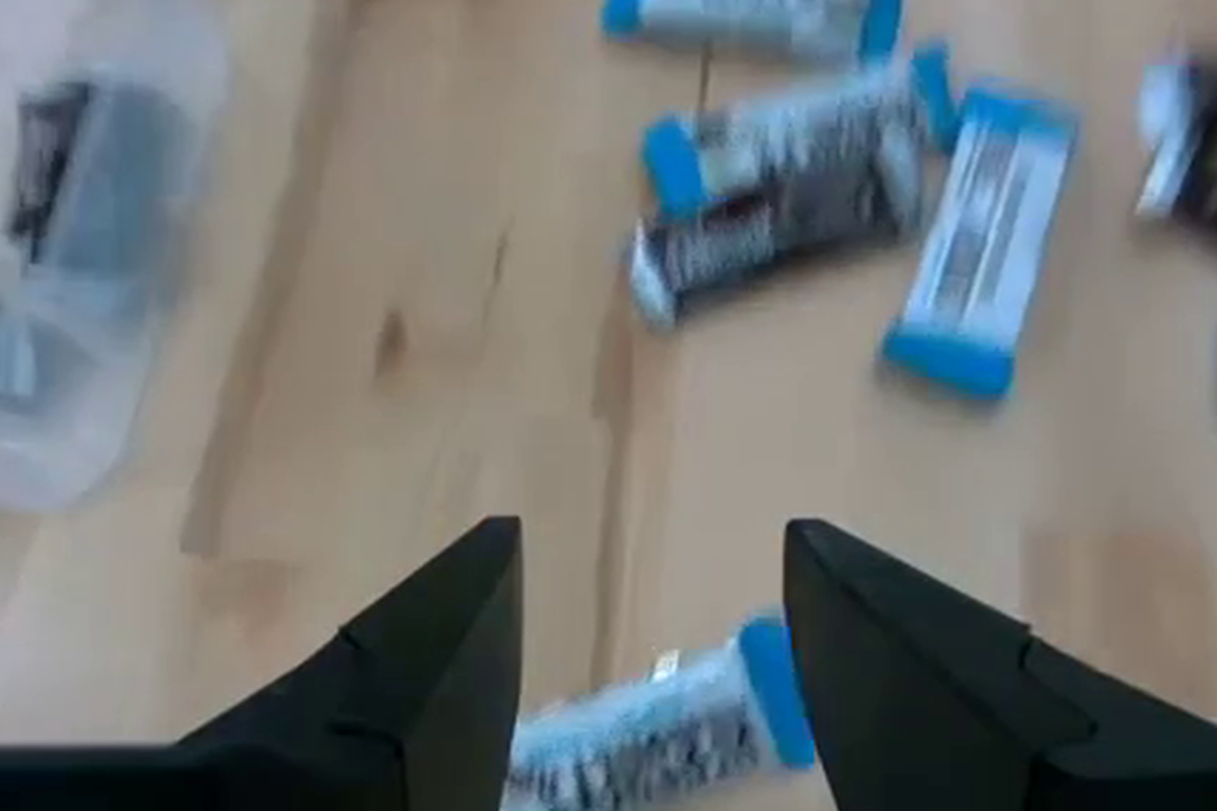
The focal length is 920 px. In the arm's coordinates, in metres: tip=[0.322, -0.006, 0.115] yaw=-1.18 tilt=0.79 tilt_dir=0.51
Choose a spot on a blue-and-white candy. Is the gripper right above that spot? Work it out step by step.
Blue-and-white candy: at (648, 727)
Spot straight below the gripper: (676, 688)
Offset right in the image ~ -0.007 m
Offset up in the image ~ -0.008 m
Image right, in the arm's axes = (cos(yaw), sin(yaw)) = (cos(-1.18), sin(-1.18)) = (0.381, -0.925)
Image up, in the arm's axes = (-sin(yaw), cos(yaw)) = (0.925, 0.381)
Move = offset right * image right + offset up * image up = -0.007 * (0.381, -0.925) + (-0.008) * (0.925, 0.381) = (-0.010, 0.003) m
New position = tip + move = (0.322, -0.006) + (-0.010, 0.003) = (0.312, -0.003) m
Distance to move = sqrt((-0.010)**2 + 0.003**2) = 0.010 m
Lined up (within 0.02 m)? 0.010 < 0.02, so yes
